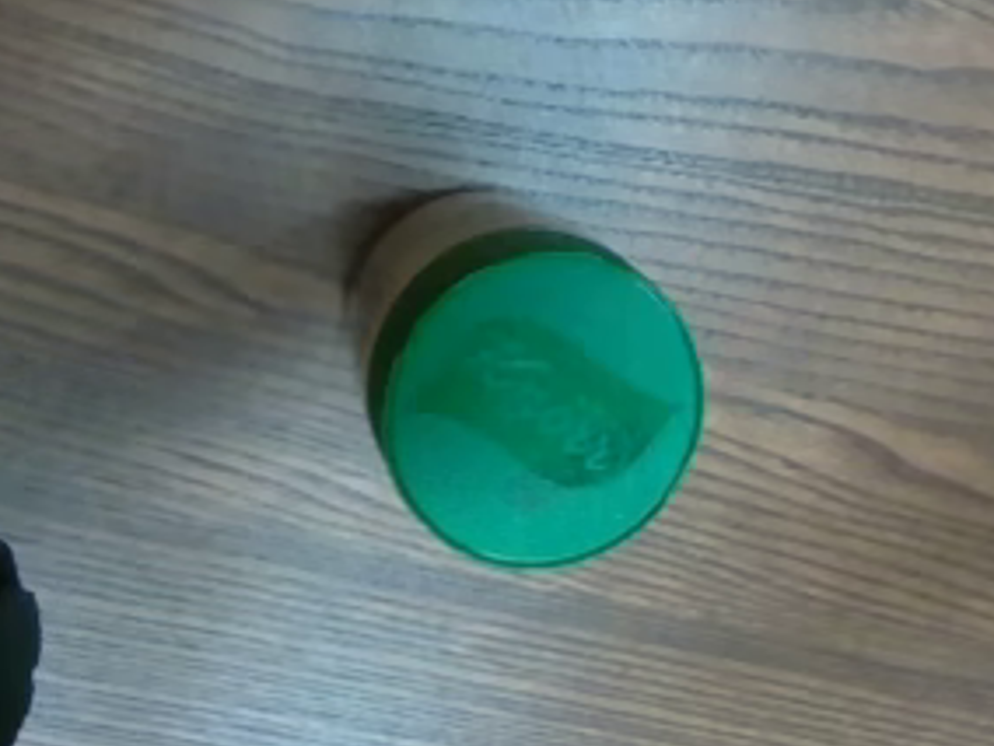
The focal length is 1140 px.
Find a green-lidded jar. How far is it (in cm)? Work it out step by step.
Position in the image: (533, 365)
Endpoints: (435, 532), (592, 243)
Apparent size = √((592 - 435)² + (532 - 243)²) = 329 px
True size ≈ 6.4 cm
Depth = focal length × true size / apparent size = 1140 × 6.4 / 329 = 22.2 cm
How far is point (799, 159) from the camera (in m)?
0.324
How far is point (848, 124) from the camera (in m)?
0.326
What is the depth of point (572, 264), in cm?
22.2
